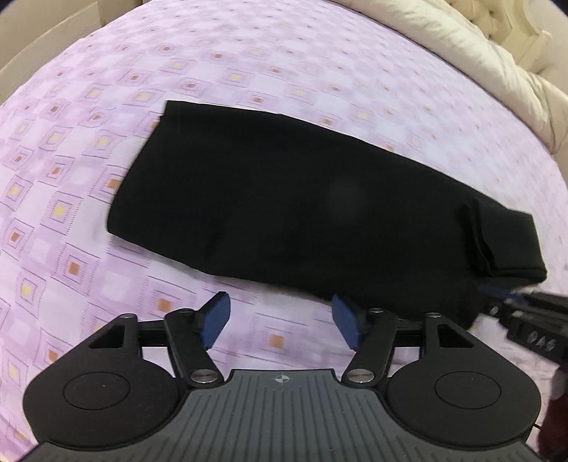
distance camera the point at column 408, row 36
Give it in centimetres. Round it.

55 cm

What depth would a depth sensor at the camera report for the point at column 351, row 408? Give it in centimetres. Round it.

5 cm

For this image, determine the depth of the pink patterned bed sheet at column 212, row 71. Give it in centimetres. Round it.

26 cm

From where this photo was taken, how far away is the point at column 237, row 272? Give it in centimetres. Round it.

17 cm

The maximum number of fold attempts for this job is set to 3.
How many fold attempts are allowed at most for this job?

At most 3 fold attempts are allowed.

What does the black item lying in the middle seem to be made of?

Soft fabric

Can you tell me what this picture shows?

A black piece of cloth, partly folded at one end, lies on a pale pink patterned sheet, with a black gripper at the bottom and part of a robotic arm at the right.

